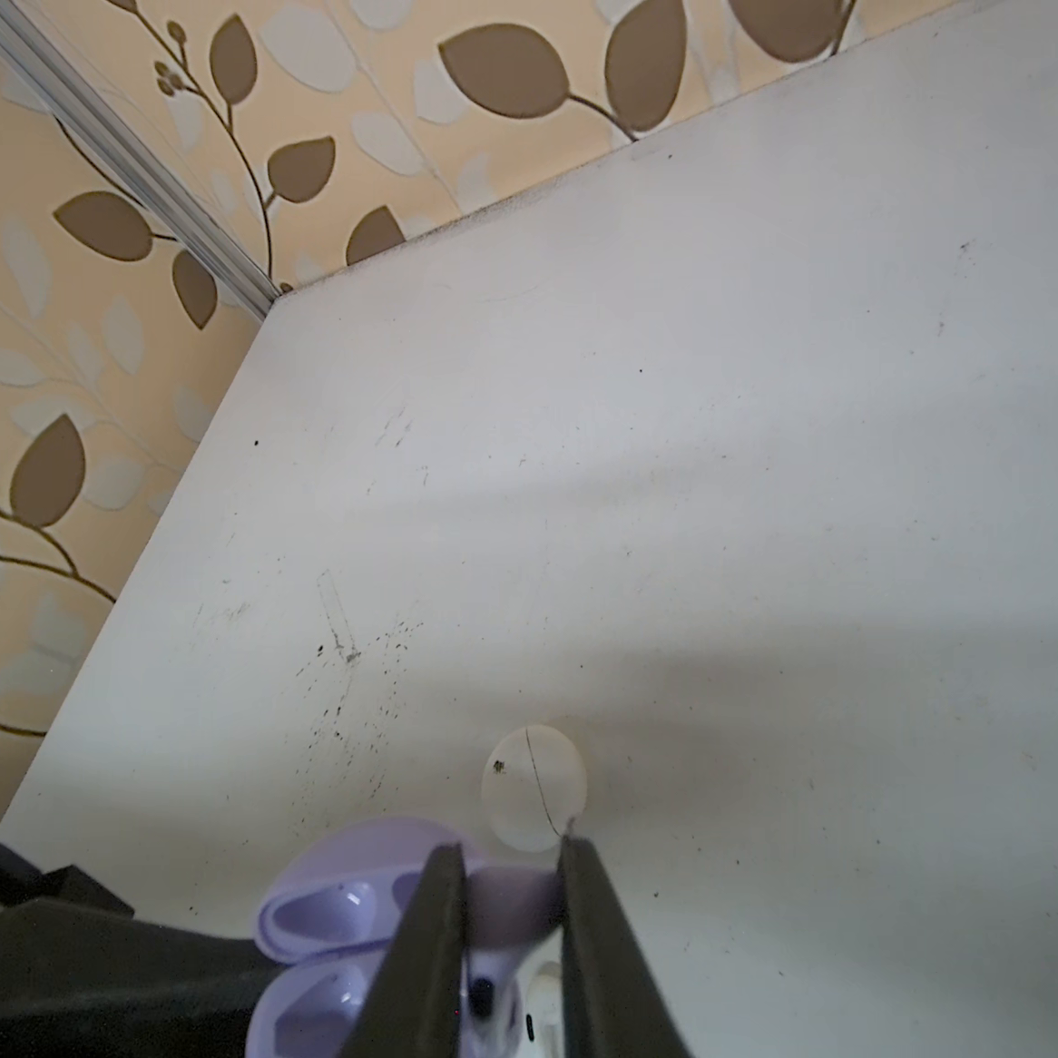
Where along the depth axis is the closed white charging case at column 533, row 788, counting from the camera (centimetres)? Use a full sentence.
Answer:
The closed white charging case at column 533, row 788 has a depth from the camera of 26.4 cm.
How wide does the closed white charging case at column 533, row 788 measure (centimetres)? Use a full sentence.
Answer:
A gripper closing on the closed white charging case at column 533, row 788 needs an opening of about 4.5 cm.
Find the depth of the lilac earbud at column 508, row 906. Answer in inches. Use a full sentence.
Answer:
The estimated depth of the lilac earbud at column 508, row 906 from the camera is 3.5 in.
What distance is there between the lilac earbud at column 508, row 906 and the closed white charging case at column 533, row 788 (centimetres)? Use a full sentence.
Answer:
The distance from the lilac earbud at column 508, row 906 to the closed white charging case at column 533, row 788 is 18.3 cm.
